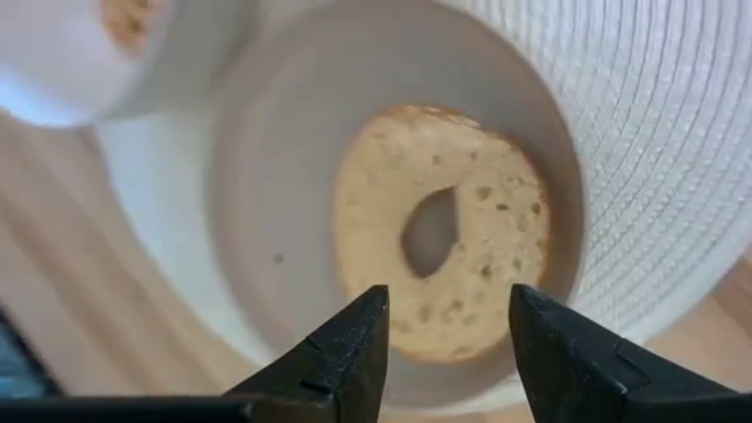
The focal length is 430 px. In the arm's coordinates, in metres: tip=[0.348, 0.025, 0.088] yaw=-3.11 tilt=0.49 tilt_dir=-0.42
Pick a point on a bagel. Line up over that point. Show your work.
Bagel: at (423, 152)
Where the gripper would land: (521, 257)
Offset right in the picture ≈ -0.042 m
Offset up in the picture ≈ 0.042 m
Picture right, in the arm's axes = (cos(yaw), sin(yaw)) = (cos(-3.11), sin(-3.11)) = (-1.000, -0.032)
Picture up, in the arm's axes = (-sin(yaw), cos(yaw)) = (0.032, -1.000)
Move = offset right × picture right + offset up × picture up = -0.042 × (-1.000, -0.032) + 0.042 × (0.032, -1.000) = (0.043, -0.041) m
New position = tip + move = (0.348, 0.025) + (0.043, -0.041) = (0.391, -0.016) m
Length of the move = √(0.043² + (-0.041)²) = 0.059 m
Lined up before the move (within 0.02 m)? 0.059 ≥ 0.02, so no
